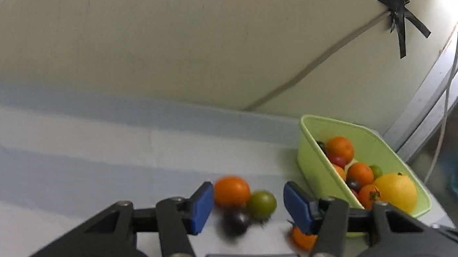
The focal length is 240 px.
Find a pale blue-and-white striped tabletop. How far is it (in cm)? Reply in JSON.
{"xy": [83, 154], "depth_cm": 18.4}
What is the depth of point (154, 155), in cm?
22.5
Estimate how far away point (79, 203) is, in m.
0.148
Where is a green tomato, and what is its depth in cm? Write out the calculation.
Location: (262, 203)
Edges: (248, 198), (273, 213)
Span in pixels = √((273 - 248)² + (213 - 198)²) = 29 px
Real span ≈ 2.5 cm
Distance = focal length × real span / span in pixels = 240 × 2.5 / 29 = 20.7 cm
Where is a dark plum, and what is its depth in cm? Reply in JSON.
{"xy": [236, 222], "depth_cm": 18.0}
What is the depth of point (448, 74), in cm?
46.2
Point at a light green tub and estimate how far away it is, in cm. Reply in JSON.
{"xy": [315, 164], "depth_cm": 26.0}
